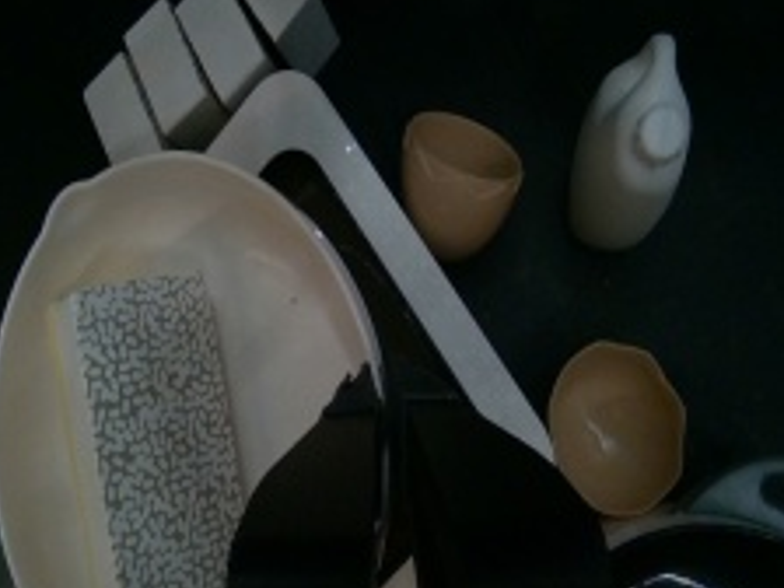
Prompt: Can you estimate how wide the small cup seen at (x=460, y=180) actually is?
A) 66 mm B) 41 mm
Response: B)

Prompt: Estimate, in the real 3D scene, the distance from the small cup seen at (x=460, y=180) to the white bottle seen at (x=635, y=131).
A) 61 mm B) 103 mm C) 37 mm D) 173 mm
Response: A)

